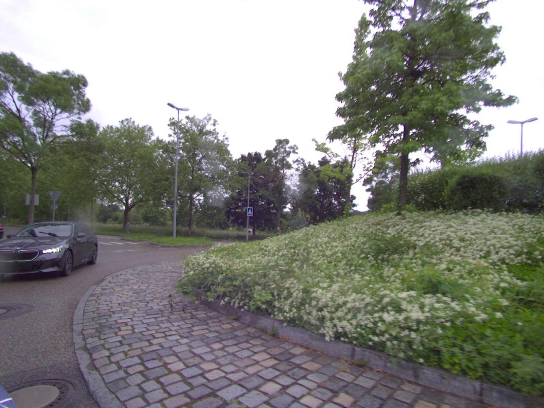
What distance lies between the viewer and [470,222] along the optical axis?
6.65 m

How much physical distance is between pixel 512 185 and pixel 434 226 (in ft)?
10.2

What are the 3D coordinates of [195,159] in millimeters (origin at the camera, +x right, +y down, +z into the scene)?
(-7649, -4234, 33152)

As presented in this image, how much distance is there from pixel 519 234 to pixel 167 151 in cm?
3015

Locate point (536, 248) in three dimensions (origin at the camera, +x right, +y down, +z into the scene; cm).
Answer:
(373, 62, 513)

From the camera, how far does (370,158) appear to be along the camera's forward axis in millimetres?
13240

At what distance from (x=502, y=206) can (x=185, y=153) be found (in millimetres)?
30366

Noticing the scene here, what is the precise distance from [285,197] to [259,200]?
8186 millimetres

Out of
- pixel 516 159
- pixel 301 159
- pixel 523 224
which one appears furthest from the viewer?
pixel 301 159

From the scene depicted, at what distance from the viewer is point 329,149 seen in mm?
13513

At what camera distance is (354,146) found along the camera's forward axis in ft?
44.3

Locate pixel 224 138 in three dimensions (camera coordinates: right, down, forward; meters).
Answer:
(-5.07, -6.75, 35.76)

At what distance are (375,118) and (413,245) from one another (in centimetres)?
286

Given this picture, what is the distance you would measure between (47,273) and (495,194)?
11.2 metres

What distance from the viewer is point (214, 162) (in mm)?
34094

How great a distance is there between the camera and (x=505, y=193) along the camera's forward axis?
26.3 ft

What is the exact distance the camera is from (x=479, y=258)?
15.7ft

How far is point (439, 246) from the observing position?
5341mm

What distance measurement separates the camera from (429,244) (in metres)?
5.66

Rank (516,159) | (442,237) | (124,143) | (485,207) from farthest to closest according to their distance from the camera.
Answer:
(124,143)
(516,159)
(485,207)
(442,237)

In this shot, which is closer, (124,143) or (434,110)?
(434,110)

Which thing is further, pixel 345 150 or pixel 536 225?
pixel 345 150
